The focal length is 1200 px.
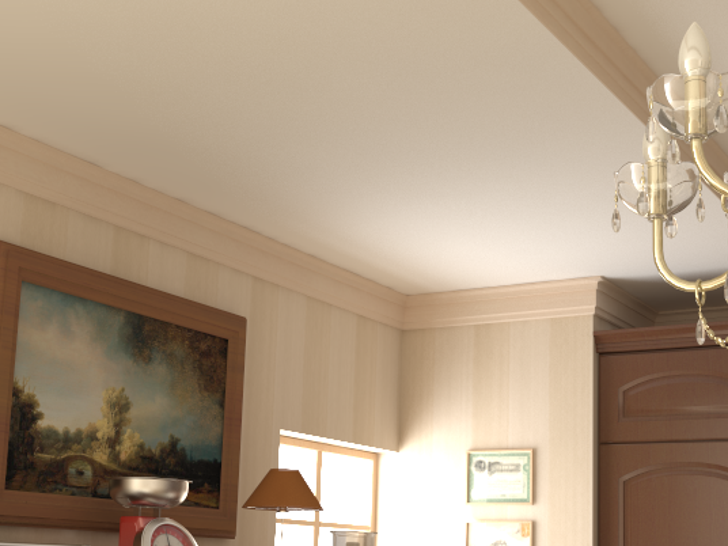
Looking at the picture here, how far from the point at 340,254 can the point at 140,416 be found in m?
1.02

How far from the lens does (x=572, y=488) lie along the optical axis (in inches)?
163

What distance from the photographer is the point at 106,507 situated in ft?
10.4

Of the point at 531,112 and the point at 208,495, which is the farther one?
the point at 208,495

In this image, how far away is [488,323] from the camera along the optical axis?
14.6ft

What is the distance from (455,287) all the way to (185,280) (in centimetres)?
123

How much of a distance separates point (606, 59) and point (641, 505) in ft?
6.39

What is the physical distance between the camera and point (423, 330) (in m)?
4.60

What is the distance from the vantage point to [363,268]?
13.9ft

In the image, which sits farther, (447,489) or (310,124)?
(447,489)

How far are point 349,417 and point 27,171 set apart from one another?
1618 millimetres

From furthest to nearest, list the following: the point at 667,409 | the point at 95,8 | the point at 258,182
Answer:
the point at 667,409 → the point at 258,182 → the point at 95,8

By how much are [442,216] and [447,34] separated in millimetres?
1230

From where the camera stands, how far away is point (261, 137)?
3010mm

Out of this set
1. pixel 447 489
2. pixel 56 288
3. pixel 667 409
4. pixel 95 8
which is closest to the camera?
pixel 95 8

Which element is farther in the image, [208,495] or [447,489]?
[447,489]

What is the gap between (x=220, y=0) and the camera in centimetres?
231

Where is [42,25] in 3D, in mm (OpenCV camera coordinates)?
(-632, -486, 2443)

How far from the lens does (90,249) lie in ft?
10.7

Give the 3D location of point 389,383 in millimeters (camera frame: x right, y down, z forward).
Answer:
(95, 418, 4527)

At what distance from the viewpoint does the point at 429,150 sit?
3048 millimetres

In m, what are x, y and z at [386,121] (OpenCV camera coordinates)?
(0.05, -0.35, 2.87)

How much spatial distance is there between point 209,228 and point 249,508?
85cm
